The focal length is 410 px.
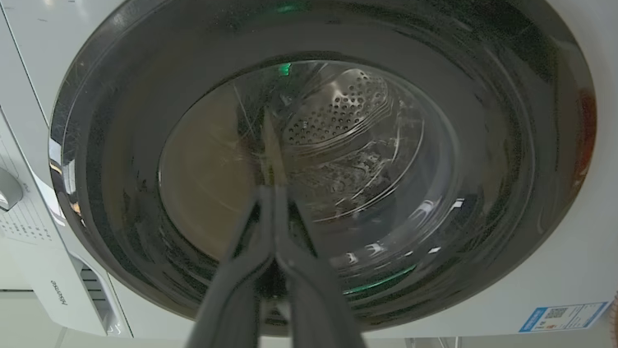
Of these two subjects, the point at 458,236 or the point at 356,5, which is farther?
the point at 458,236

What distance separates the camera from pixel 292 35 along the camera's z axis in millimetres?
292

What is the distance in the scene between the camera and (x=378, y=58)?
0.318 m

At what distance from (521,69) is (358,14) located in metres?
0.136

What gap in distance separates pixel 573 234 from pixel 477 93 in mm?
285

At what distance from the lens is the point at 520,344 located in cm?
90.4

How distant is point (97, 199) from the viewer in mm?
367

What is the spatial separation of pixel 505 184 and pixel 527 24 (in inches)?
6.38

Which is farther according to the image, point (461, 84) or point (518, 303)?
point (518, 303)

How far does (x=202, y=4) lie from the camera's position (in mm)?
268

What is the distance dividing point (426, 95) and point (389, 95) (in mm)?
36

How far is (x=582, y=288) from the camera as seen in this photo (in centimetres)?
58.6

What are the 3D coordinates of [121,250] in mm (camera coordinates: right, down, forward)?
(-200, 81, 414)

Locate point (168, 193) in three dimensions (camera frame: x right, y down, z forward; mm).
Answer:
(-147, 20, 410)

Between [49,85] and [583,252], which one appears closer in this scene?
[49,85]

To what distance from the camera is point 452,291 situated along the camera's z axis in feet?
1.663

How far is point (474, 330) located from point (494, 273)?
0.599 ft

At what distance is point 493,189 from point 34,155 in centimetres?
46.4

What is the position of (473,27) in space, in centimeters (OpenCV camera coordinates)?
(11.7, -10.5, 30.1)

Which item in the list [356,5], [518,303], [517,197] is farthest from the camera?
[518,303]

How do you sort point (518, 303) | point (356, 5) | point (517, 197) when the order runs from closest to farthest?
point (356, 5) → point (517, 197) → point (518, 303)

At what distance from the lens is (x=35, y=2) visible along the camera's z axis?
0.298 m

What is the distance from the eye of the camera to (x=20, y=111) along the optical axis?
0.359 m
